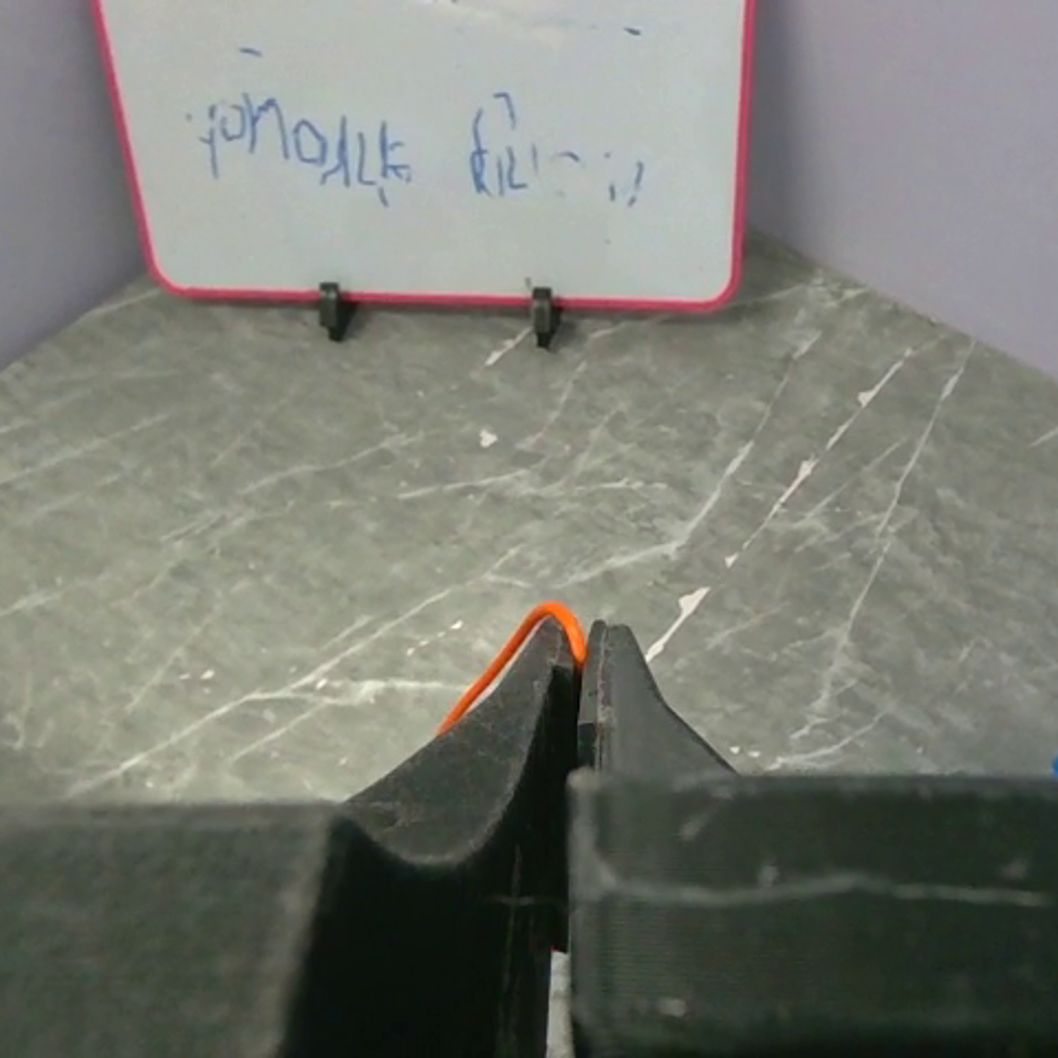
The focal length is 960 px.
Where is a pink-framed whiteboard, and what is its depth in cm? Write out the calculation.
Location: (437, 153)
Edge pixels: (126, 155), (746, 155)
Size in pixels = 746 - 126 = 620 px
Physical size ≈ 41.8 cm
Depth = focal length * physical size / size in pixels = 960 * 41.8 / 620 = 64.7 cm
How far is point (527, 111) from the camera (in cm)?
60.7
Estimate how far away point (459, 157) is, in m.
0.624
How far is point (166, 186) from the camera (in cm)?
65.3
